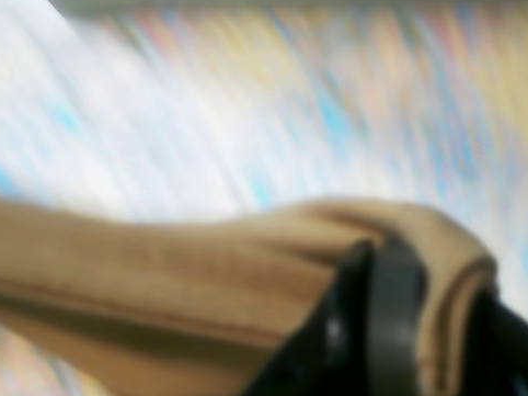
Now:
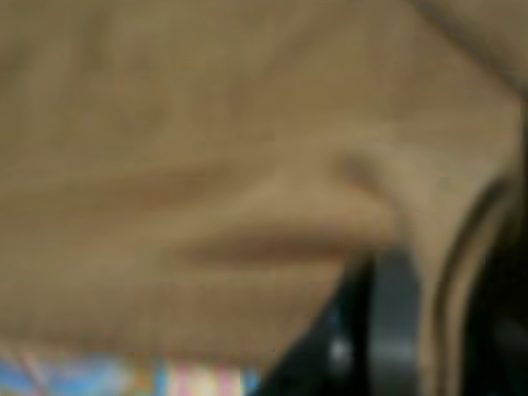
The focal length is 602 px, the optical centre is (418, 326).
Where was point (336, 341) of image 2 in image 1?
on the gripper
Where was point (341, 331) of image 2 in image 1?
on the gripper
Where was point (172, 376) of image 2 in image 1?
out of view
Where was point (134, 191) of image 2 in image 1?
out of view
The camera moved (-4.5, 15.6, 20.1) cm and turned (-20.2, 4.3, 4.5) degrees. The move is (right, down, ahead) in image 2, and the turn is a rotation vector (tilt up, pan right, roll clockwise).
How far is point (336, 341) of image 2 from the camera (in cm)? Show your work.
Same point in image 1: it moves with the camera, so can't triangulate
Depth ≈ 9.0 cm
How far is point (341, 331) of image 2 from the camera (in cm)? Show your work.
Same point in image 1: it moves with the camera, so can't triangulate
Depth ≈ 9.1 cm
